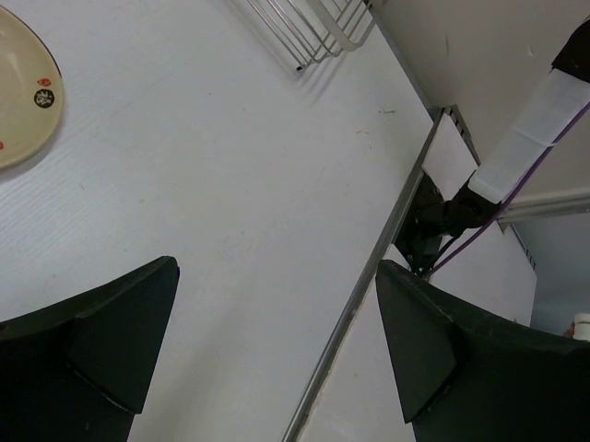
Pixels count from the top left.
Of the rack at 313,29 and the tan plate at 23,92, the one farther from the camera is the rack.
The z-distance from the camera to the spot at pixel 135,134 is 37.0 centimeters.
Looking at the spot at pixel 221,413 and the spot at pixel 401,95, what sits nearer the lens is the spot at pixel 221,413.
Measured in 3D, the distance from the rack at 313,29 to the spot at pixel 589,296 is 115.5 centimeters.
The depth of the spot at pixel 318,266 is 50.4 centimeters.
From the lens, the spot at pixel 481,379 is about 6.6 centimeters away.
